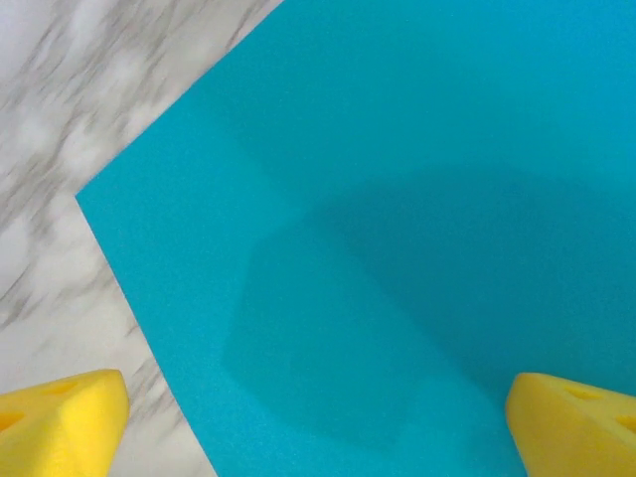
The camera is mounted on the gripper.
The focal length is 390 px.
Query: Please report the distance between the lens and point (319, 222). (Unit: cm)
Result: roughly 10.8 cm
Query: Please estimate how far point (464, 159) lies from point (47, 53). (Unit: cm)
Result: roughly 14.9 cm
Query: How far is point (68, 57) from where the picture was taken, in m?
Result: roughly 0.137 m
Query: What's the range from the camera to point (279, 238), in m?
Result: roughly 0.112 m
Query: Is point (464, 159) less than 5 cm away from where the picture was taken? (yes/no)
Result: no
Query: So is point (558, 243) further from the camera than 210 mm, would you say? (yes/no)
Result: no
